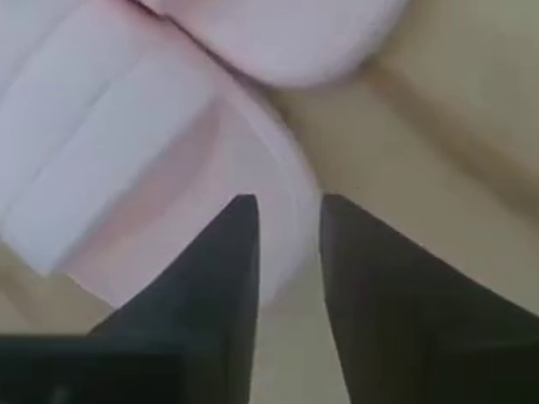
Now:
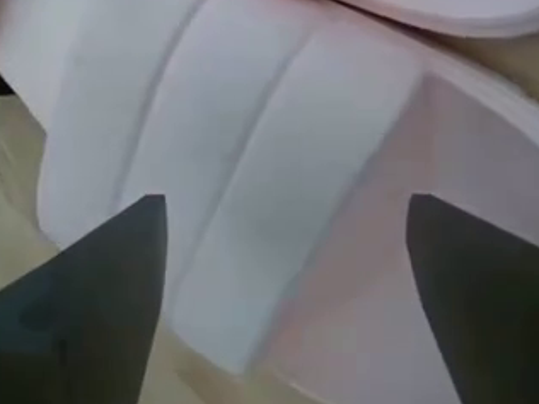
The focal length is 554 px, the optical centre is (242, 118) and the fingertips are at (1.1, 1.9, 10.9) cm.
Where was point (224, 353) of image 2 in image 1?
[38, 261]
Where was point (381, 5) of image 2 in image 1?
[204, 38]
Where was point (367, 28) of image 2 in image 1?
[189, 53]
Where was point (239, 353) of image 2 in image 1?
[48, 262]
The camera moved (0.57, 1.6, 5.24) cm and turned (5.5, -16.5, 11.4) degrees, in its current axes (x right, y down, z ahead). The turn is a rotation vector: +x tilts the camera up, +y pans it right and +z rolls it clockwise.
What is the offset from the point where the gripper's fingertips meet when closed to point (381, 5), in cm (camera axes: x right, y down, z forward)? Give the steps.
In image 1: (204, 38)
Lens distortion: small
Corrected for the turn = (204, 38) rotated by (-5.5, 16.5, -11.4) degrees = (354, 84)
Parallax in y = 84 − 5 = 79 px
Pixels from centre = 84 − 118 = -34 px
Depth = (focal length × move down − pixels from centre × move ahead) / parallax = (554 × 1.6 − (-34) × 5.24) / 79 = (886.4 − (-178.16)) / 79 = 1064.56 / 79 = 13.5 cm
Right of the camera = (x − centre x) × depth / focal length = (381 − 242) × 13.5 / 554 = 3.4 cm
Down from the camera = (y − centre y) × depth / focal length = (5 − 118) × 13.5 / 554 = -2.8 cm
From the fingertips = (right, down, depth) − fingertips = (3.4, -2.8, 13.5) − (1.1, 1.9, 10.9) = (2.3, -4.7, 2.6) cm
Between the fingers? no
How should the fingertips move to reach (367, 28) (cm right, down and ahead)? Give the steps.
In image 1: (189, 53)
Lens distortion: small
Corrected for the turn = (189, 53) rotated by (-5.5, 16.5, -11.4) degrees = (342, 102)
Parallax in y = 102 − 28 = 74 px
Pixels from centre = 102 − 118 = -16 px
Depth = (focal length × move down − pixels from centre × move ahead) / parallax = (554 × 1.6 − (-16) × 5.24) / 74 = (886.4 − (-83.84)) / 74 = 970.24 / 74 = 13.1 cm
Right of the camera = (x − centre x) × depth / focal length = (367 − 242) × 13.1 / 554 = 3.0 cm
Down from the camera = (y − centre y) × depth / focal length = (28 − 118) × 13.1 / 554 = -2.1 cm
From the fingertips = (right, down, depth) − fingertips = (3.0, -2.1, 13.1) − (1.1, 1.9, 10.9) = (1.9, -4.0, 2.2) cm
Between the fingers? no
